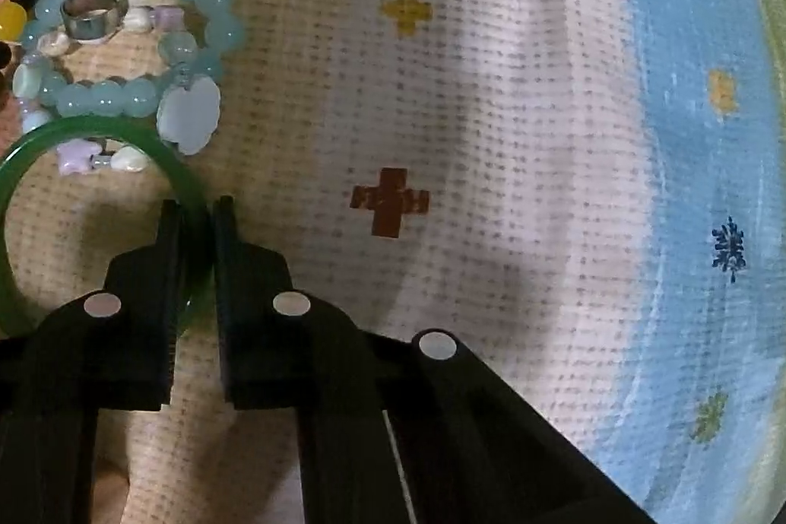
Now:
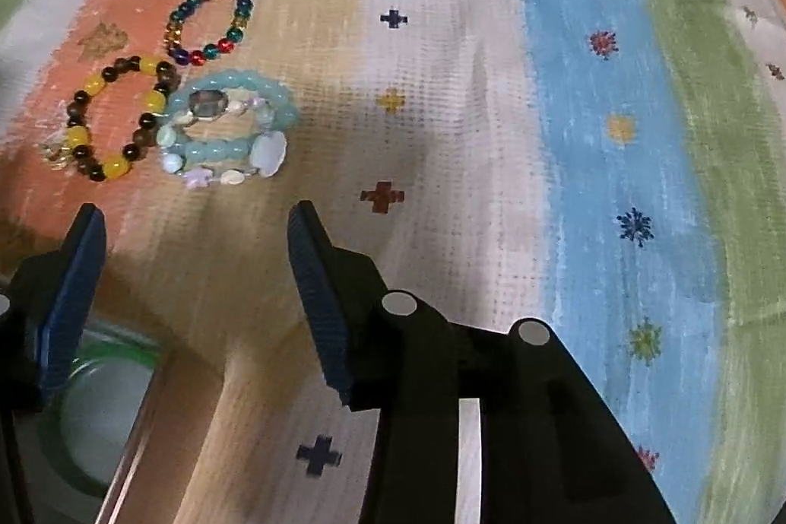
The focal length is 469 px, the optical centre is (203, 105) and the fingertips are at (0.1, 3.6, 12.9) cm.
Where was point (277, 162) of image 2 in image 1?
[206, 128]
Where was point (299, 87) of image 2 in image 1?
out of view
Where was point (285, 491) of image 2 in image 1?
out of view
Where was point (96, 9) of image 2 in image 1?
out of view
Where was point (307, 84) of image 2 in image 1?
out of view
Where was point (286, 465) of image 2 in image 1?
out of view
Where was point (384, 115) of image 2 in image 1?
[395, 36]
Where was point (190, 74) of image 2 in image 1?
out of view
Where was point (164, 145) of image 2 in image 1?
[23, 97]
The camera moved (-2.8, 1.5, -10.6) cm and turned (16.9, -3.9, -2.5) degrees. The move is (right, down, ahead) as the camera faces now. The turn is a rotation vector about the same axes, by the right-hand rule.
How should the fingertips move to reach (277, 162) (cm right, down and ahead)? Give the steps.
In image 1: (206, 128)
Lens distortion: small
Corrected for the turn = (206, 128) rotated by (-16.9, 3.9, 2.5) degrees = (235, 274)
Shift in y = 274 - 162 = 112 px
Pixels from centre = 274 - 105 = 169 px
Depth = (focal length * move down - pixels from centre * move ahead) / shift = (469 * 1.5 - 169 * (-10.6)) / 112 = (703.5 - (-1791.4)) / 112 = 2494.9 / 112 = 22.3 cm
Right of the camera = (x - centre x) * depth / focal length = (277 - 203) * 22.3 / 469 = 3.5 cm
Down from the camera = (y - centre y) * depth / focal length = (162 - 105) * 22.3 / 469 = 2.7 cm
From the fingertips = (right, down, depth) - fingertips = (3.5, 2.7, 22.3) - (0.1, 3.6, 12.9) = (3.4, -0.9, 9.4) cm
Between the fingers? no
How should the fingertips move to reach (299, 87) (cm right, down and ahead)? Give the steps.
In image 1: out of view, so can't triangulate
Depth ~ 25.4 cm
Right of the camera = (x - centre x) * depth / focal length = (299 - 203) * 25.4 / 469 = 5.2 cm
Down from the camera = (y - centre y) * depth / focal length = (87 - 105) * 25.4 / 469 = -1.0 cm
From the fingertips = (right, down, depth) - fingertips = (5.2, -1.0, 25.4) - (0.1, 3.6, 12.9) = (5.1, -4.6, 12.5) cm
Between the fingers? no
